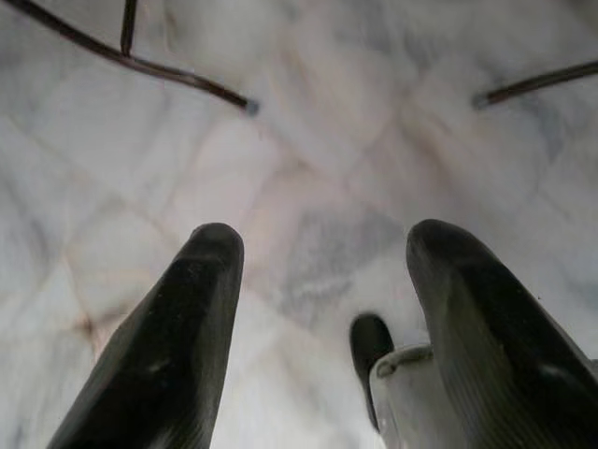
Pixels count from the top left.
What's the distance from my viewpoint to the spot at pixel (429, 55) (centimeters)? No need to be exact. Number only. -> 77
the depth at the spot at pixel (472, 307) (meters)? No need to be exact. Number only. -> 0.07
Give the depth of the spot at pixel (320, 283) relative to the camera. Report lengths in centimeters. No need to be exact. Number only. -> 66
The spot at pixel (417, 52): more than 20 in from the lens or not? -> Yes.
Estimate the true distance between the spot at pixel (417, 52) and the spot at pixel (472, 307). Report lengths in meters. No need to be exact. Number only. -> 0.82
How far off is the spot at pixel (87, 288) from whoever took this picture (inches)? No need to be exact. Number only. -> 27
